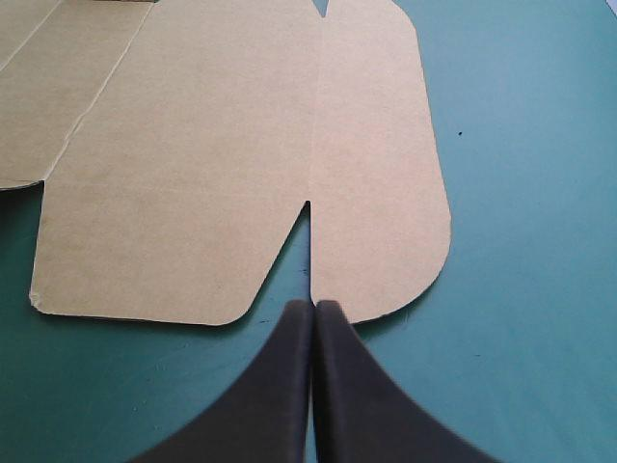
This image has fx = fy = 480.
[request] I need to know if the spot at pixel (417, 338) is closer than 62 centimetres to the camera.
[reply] yes
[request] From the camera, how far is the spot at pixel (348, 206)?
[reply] around 33.8 centimetres
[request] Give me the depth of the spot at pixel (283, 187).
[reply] around 34.5 centimetres
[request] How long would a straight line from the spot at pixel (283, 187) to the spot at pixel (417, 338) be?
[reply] around 14.0 centimetres
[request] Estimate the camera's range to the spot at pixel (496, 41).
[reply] around 51.1 centimetres
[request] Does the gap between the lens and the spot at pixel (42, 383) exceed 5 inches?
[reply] yes
